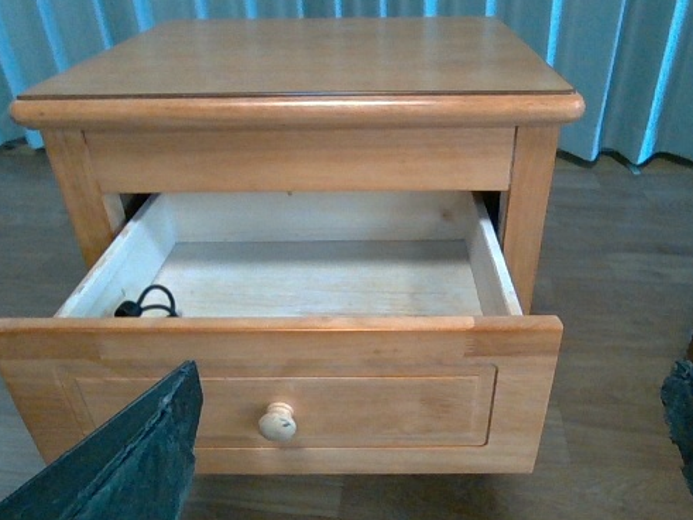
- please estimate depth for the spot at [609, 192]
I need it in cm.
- 137.3cm, roughly.
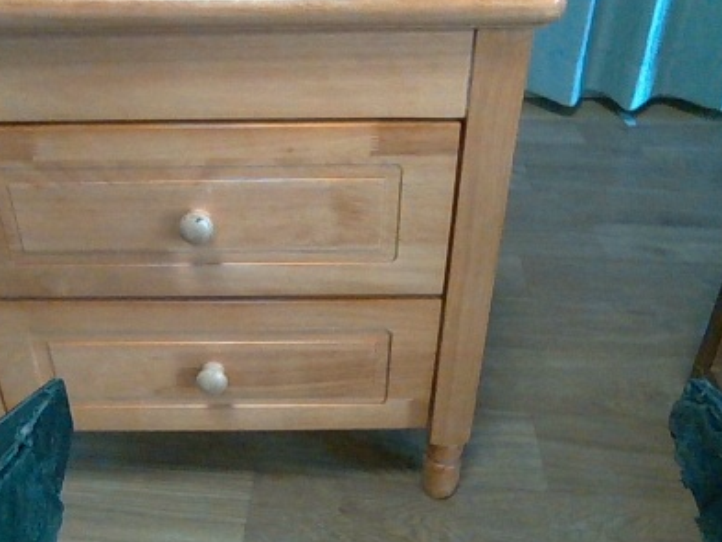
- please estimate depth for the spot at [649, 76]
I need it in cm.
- 153.7cm, roughly.
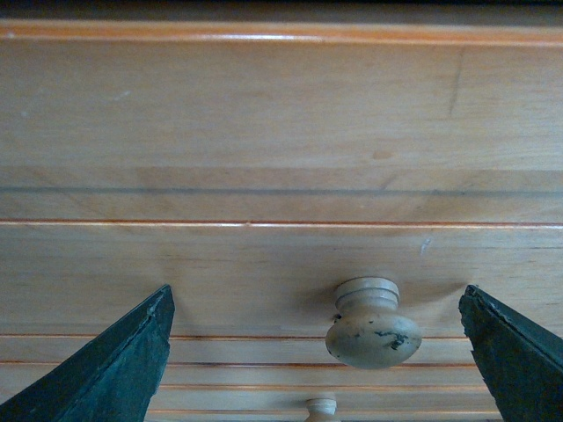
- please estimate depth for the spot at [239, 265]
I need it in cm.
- 9.1cm, roughly.
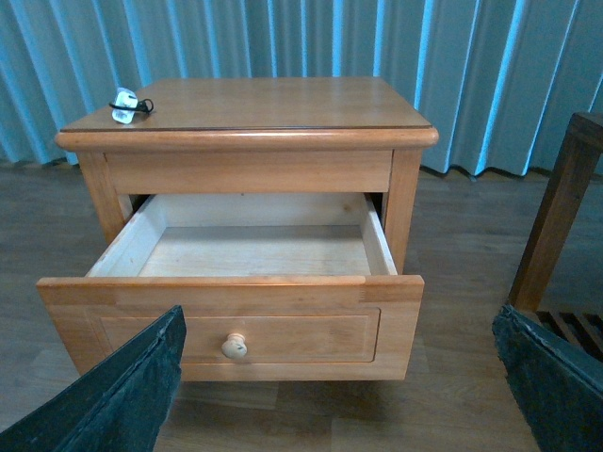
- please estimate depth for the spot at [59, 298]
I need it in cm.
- 36.2cm, roughly.
